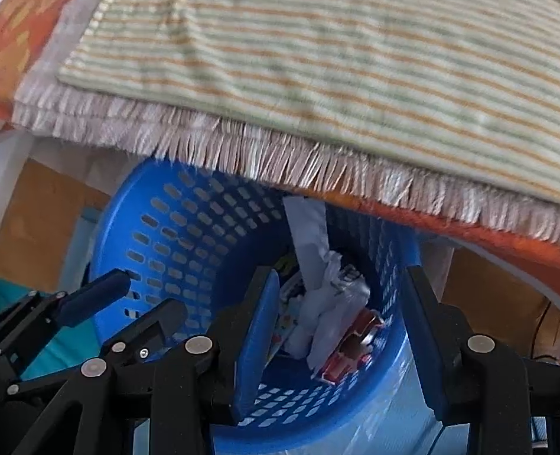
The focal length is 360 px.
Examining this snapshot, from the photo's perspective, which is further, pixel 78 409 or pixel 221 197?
pixel 221 197

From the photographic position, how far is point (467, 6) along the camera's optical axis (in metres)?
0.178

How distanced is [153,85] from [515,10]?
0.251 meters

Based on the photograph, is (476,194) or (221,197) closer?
(476,194)

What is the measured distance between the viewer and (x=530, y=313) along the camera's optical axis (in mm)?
390

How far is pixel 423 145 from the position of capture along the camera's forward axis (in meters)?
0.169

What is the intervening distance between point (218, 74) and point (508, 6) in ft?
0.649

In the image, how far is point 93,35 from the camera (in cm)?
27.3

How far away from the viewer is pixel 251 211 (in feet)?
1.382

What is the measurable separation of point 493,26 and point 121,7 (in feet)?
1.010

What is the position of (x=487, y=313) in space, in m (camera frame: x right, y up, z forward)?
(0.263, -0.120, 0.409)

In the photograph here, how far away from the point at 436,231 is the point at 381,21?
0.133 meters

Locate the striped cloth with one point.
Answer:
(377, 26)

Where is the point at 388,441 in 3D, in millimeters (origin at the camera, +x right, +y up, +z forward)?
(123, -274, 388)

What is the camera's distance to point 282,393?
364mm

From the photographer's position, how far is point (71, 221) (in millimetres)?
660

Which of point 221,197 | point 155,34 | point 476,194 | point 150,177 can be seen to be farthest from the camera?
point 221,197

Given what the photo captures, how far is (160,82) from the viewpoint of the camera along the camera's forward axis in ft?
0.739
